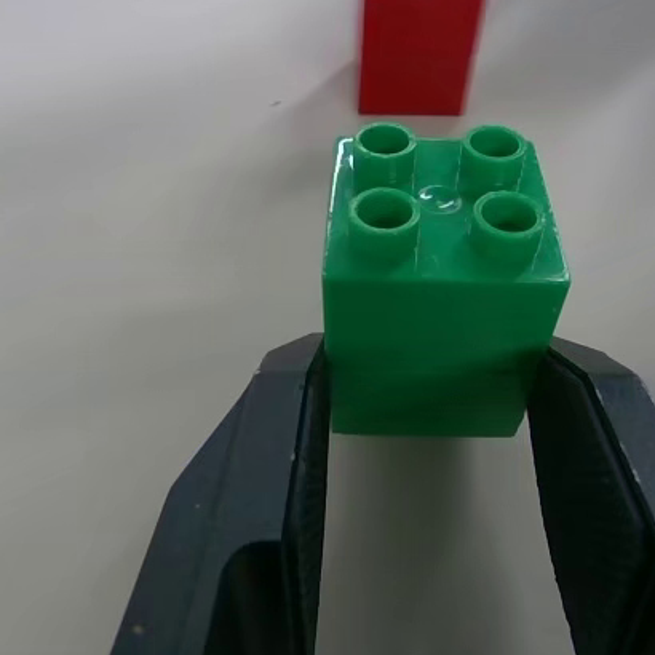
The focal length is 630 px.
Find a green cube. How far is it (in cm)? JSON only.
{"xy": [443, 273], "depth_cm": 8.3}
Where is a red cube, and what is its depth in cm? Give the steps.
Pixel: (419, 24)
Edge pixels: (360, 23), (480, 23)
Size in the image = 480 - 360 = 120 px
Actual size ≈ 3.1 cm
Distance from the camera = focal length * actual size / size in the image = 630 * 3.1 / 120 = 16.3 cm
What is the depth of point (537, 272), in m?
0.08
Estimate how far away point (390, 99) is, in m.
0.18
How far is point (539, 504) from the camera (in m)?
0.10
